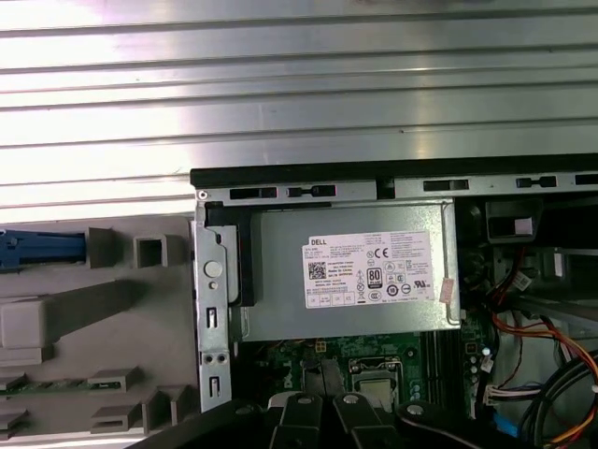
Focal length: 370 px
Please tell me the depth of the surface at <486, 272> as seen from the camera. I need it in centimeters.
34.8
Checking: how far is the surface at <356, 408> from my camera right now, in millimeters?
105
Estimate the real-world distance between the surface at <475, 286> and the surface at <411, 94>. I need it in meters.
0.205
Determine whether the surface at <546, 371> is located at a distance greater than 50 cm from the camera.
No
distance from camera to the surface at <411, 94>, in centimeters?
38.7
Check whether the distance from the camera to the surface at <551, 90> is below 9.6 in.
No
